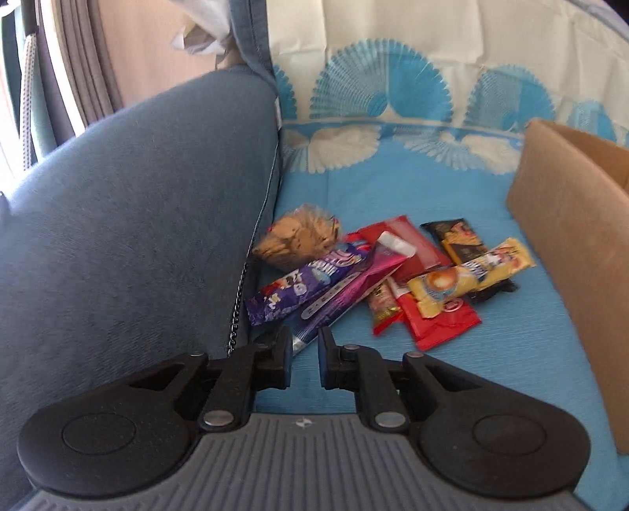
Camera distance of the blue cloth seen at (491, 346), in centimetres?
It's 18.9 centimetres away.
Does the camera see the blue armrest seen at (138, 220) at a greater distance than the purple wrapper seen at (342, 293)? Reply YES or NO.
NO
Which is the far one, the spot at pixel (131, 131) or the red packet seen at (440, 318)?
The red packet seen at (440, 318), by depth.
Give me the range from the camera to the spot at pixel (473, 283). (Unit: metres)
Depth: 0.203 metres.
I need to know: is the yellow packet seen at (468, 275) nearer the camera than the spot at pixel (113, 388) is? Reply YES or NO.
NO
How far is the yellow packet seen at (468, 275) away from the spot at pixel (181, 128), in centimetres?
Best guess: 24.0 centimetres.
